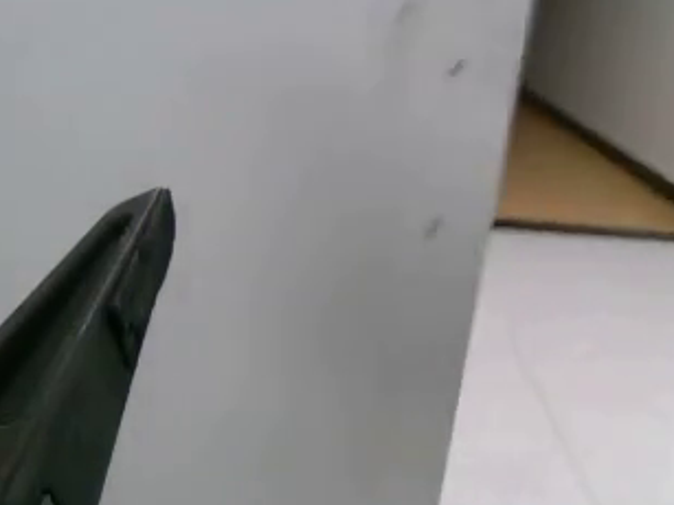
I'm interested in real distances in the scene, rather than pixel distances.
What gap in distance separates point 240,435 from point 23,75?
21.9 centimetres

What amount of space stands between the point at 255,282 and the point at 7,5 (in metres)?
0.17

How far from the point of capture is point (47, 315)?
0.326ft

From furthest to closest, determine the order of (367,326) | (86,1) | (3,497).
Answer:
1. (367,326)
2. (86,1)
3. (3,497)

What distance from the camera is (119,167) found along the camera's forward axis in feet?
1.14

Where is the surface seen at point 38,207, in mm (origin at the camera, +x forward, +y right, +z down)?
(345, -137, -21)

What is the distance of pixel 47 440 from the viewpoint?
3.25 inches

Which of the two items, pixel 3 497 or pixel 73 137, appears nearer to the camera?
pixel 3 497

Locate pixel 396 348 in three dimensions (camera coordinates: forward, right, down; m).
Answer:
(0.422, 0.036, 0.057)

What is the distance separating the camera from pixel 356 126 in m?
0.37

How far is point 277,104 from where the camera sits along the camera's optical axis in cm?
35.8

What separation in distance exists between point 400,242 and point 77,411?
317mm

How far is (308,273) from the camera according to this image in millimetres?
391

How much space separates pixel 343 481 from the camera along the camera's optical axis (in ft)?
1.46

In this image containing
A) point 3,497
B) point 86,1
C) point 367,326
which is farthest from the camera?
point 367,326

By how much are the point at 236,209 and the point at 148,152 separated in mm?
51

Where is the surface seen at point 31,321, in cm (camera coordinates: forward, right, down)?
(9.8, -4.0, 0.9)

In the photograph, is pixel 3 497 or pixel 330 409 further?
pixel 330 409

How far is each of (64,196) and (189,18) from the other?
101 mm

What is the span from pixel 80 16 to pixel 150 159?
0.226ft

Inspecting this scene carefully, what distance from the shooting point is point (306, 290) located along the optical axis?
15.52 inches

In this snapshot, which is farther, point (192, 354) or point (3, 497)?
point (192, 354)

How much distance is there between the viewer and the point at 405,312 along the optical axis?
41.5 centimetres
